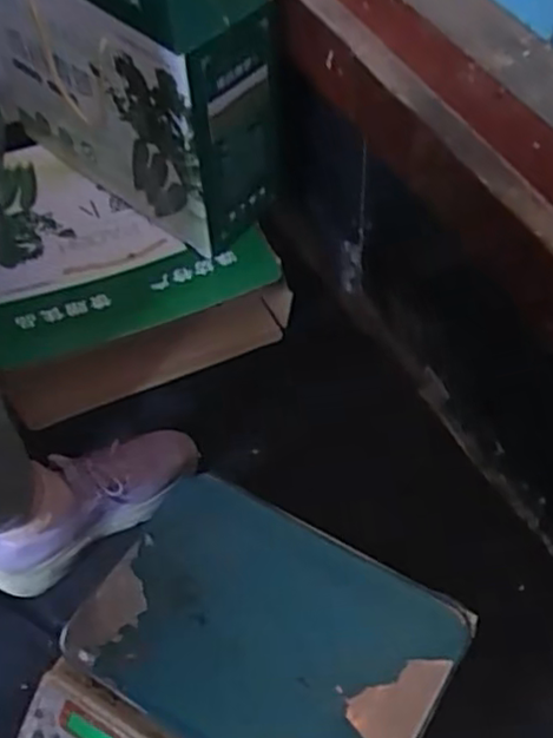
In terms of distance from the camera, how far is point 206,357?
0.995 meters

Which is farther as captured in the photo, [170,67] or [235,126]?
[235,126]

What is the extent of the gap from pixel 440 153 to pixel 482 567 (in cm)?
42.8

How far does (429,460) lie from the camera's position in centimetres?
88.3

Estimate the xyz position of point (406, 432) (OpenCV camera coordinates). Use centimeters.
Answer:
(15.4, 7.5, 90.7)

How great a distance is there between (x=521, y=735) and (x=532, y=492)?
0.785 ft

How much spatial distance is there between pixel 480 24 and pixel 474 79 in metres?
0.053

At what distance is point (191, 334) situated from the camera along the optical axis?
1.037 meters

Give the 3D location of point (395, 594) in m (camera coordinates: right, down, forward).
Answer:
(0.109, 0.207, 0.693)

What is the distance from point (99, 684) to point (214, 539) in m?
0.165

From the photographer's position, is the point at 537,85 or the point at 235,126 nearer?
the point at 537,85

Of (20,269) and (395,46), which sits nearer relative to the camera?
(395,46)

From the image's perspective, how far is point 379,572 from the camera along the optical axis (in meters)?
0.709

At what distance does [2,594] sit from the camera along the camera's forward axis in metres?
0.820

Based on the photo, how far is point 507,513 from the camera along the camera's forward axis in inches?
32.98

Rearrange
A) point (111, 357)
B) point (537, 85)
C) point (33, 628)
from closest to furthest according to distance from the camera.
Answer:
point (537, 85) → point (33, 628) → point (111, 357)

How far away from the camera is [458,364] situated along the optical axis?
870mm

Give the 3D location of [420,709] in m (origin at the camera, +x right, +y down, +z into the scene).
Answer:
(0.124, 0.294, 0.646)

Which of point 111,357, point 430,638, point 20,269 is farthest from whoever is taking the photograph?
point 111,357

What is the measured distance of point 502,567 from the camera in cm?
80.8

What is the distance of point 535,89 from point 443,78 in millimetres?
89

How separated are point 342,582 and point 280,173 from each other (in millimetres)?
478

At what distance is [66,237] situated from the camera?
0.937m
